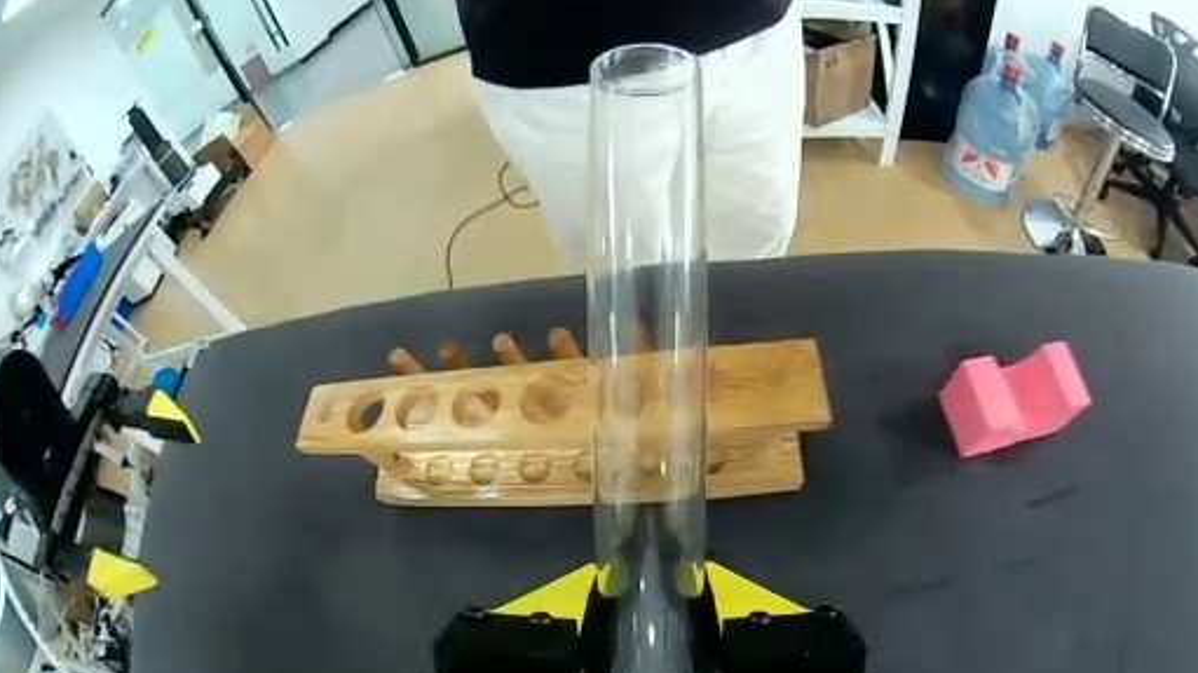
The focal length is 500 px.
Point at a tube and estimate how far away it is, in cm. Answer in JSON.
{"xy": [645, 263], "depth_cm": 9.0}
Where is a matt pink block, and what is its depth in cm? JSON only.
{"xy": [995, 406], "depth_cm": 20.9}
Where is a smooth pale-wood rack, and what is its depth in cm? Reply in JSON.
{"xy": [465, 434], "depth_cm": 18.3}
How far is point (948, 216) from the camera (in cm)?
132.0
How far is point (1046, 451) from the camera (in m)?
0.230
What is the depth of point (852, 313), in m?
0.290
